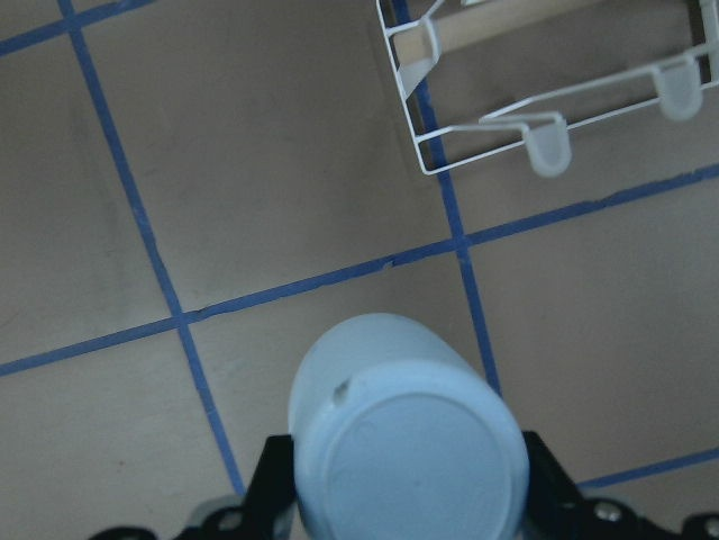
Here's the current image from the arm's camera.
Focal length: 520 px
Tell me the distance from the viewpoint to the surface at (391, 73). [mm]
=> 392
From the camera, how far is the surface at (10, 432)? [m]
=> 0.457
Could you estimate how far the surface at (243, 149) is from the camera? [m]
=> 0.405
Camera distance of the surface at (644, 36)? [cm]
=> 38.3
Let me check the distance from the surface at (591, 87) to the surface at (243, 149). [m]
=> 0.267
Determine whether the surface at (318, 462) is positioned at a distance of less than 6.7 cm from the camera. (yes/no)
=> no
